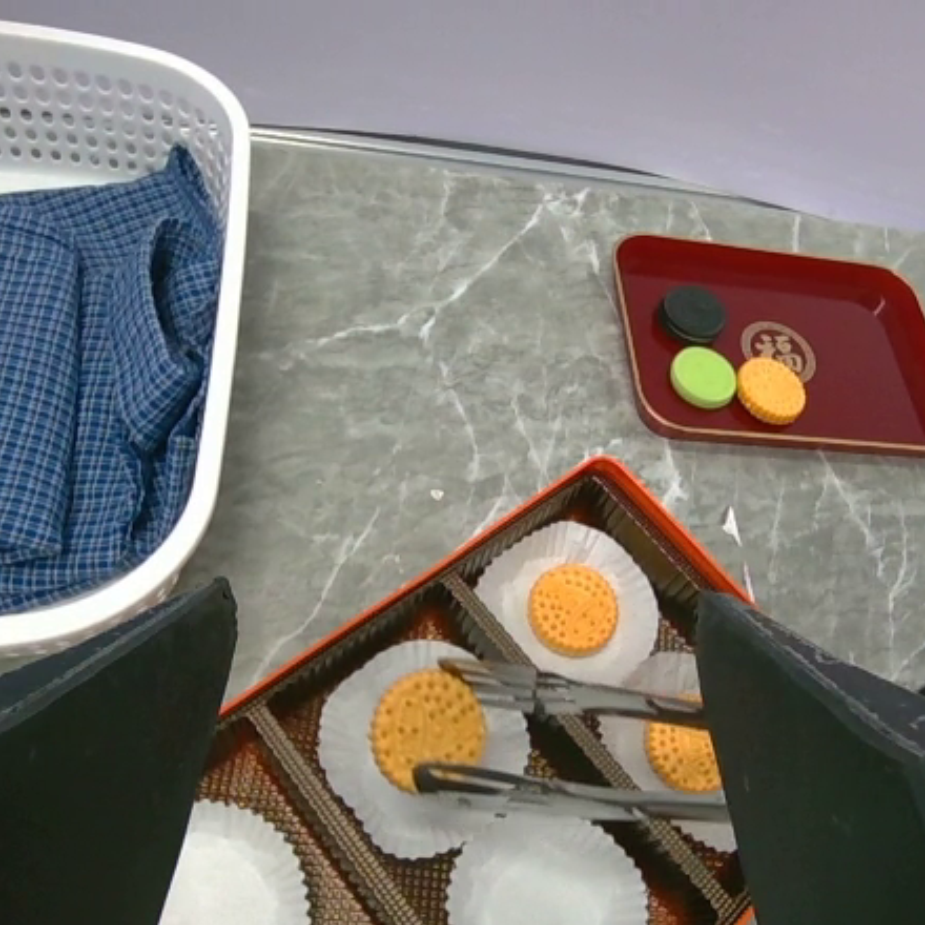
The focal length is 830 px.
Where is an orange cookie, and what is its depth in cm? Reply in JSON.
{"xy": [570, 608], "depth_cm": 42.5}
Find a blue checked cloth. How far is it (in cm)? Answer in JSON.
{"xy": [146, 240], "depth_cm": 40.8}
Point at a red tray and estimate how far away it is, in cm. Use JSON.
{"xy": [841, 320], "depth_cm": 59.9}
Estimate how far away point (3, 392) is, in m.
0.38
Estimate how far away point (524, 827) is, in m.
0.36
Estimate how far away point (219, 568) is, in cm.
41.1
